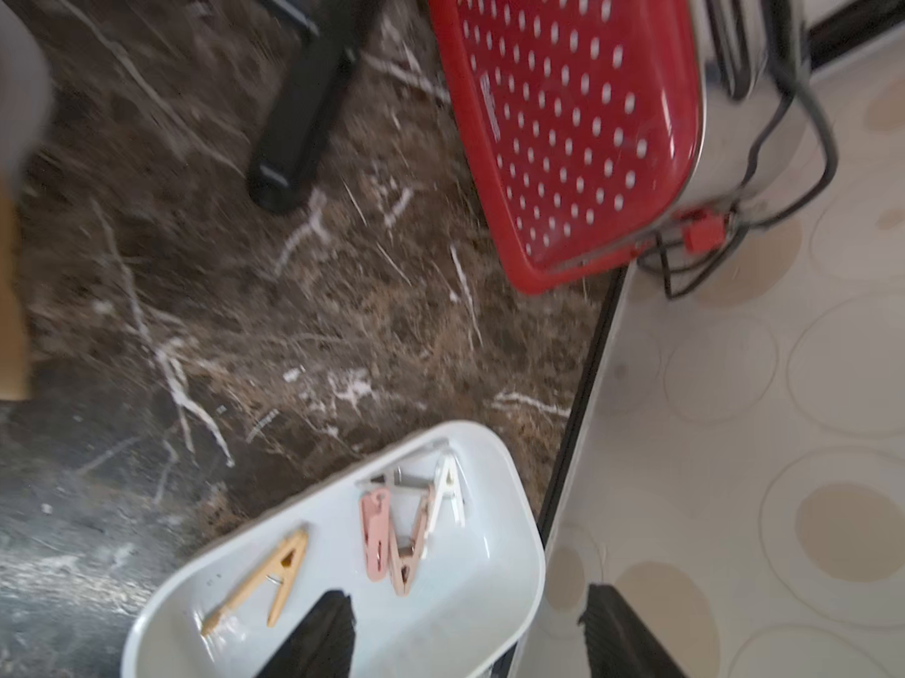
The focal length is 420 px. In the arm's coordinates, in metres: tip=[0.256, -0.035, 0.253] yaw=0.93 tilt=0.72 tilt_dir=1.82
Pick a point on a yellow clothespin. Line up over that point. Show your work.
Yellow clothespin: pixel (280, 566)
Where the gripper would land: (328, 483)
Offset right in the picture ≈ -0.021 m
Offset up in the picture ≈ -0.058 m
Picture right, in the arm's axes = (cos(yaw), sin(yaw)) = (cos(0.93), sin(0.93)) = (0.598, 0.802)
Picture up, in the arm's axes = (-sin(yaw), cos(yaw)) = (-0.802, 0.598)
Move = offset right × picture right + offset up × picture up = -0.021 × (0.598, 0.802) + (-0.058) × (-0.802, 0.598) = (0.034, -0.052) m
New position = tip + move = (0.256, -0.035) + (0.034, -0.052) = (0.290, -0.087) m
Length of the move = √(0.034² + (-0.052)²) = 0.062 m
Lined up already (within 0.02 m)? 0.062 ≥ 0.02, so no
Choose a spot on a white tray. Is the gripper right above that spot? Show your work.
White tray: pixel (421, 614)
Where the gripper would land: (328, 483)
Offset right in the picture ≈ 0.087 m
Offset up in the picture ≈ -0.113 m
Picture right, in the arm's axes = (cos(yaw), sin(yaw)) = (cos(0.93), sin(0.93)) = (0.598, 0.802)
Picture up, in the arm's axes = (-sin(yaw), cos(yaw)) = (-0.802, 0.598)
Move = offset right × picture right + offset up × picture up = 0.087 × (0.598, 0.802) + (-0.113) × (-0.802, 0.598) = (0.143, 0.002) m
New position = tip + move = (0.256, -0.035) + (0.143, 0.002) = (0.399, -0.033) m
Length of the move = √(0.143² + 0.002²) = 0.143 m
Lined up (within 0.02 m)? 0.143 ≥ 0.02, so no
